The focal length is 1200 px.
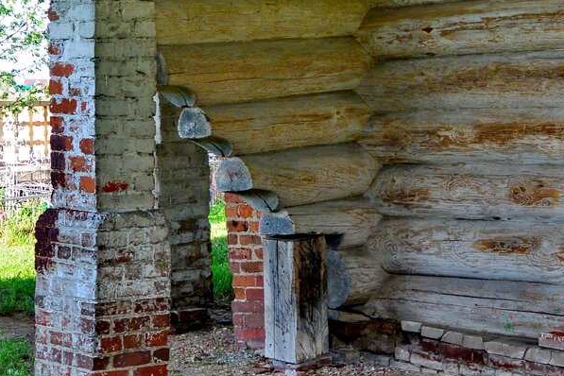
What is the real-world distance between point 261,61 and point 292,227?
1.16 m

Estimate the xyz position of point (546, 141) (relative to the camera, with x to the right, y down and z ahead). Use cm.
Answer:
(161, -28, 723)

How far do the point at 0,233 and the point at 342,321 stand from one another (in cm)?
757

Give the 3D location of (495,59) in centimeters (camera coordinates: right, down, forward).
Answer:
(133, -80, 740)

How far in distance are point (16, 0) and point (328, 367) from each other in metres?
9.64

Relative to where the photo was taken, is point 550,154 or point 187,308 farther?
point 187,308

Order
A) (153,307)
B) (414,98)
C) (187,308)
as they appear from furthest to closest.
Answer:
(187,308) > (414,98) > (153,307)

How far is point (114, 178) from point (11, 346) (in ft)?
7.37

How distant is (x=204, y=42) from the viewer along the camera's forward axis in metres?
7.05

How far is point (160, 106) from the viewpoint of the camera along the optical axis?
9.24 m

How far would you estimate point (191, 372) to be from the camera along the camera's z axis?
8.04 meters

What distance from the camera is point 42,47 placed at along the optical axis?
1682cm

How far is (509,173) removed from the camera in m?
7.48

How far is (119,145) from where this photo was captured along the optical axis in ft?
21.5

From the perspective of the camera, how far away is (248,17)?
7.23 metres

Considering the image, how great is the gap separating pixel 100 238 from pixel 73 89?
2.77 feet

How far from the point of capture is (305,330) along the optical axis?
803cm

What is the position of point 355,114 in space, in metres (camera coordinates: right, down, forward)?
(0.50, -0.50, 8.07)

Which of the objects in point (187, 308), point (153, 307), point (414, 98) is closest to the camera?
point (153, 307)

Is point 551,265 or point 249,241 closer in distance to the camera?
point 551,265

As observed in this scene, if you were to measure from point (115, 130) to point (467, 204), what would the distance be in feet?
8.02

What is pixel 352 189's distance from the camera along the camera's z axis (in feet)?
26.7
